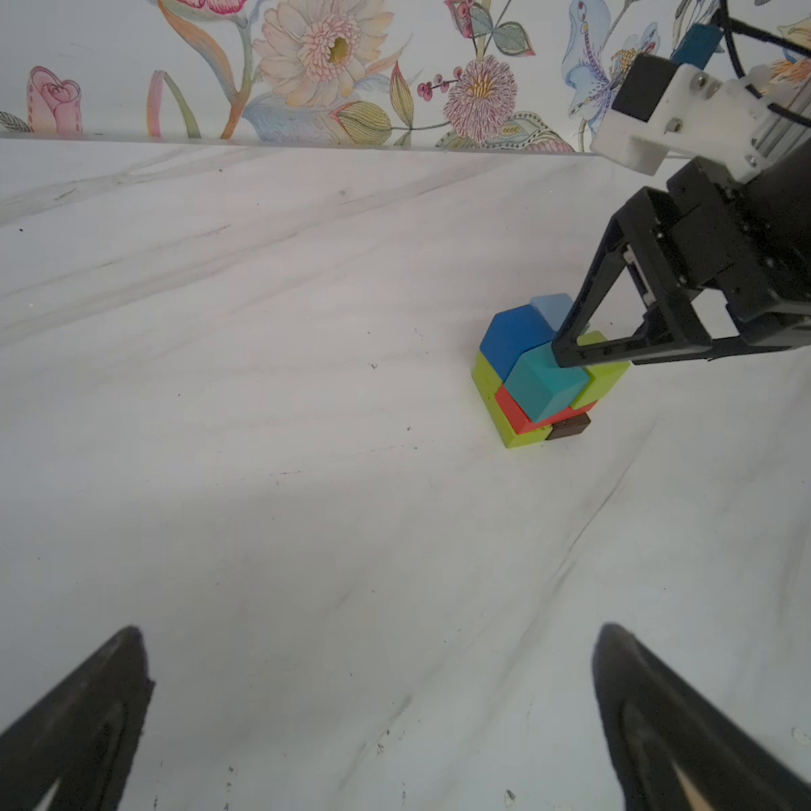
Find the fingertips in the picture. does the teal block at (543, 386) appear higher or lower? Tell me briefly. The teal block at (543, 386) is higher in the picture.
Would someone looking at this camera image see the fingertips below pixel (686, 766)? No.
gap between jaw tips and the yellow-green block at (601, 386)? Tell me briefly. Around 24.5 cm to the yellow-green block at (601, 386).
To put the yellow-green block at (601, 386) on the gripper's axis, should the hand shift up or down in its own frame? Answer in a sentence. To aim directly at the yellow-green block at (601, 386), the end effector must shift, in its own frame, down.
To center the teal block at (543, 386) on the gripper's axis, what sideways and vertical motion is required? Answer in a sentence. To line the gripper up with the teal block at (543, 386) in its own frame, it should move 10.2 cm to the right and 2.8 cm down.
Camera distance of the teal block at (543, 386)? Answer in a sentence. The teal block at (543, 386) sits about 26.5 cm away.
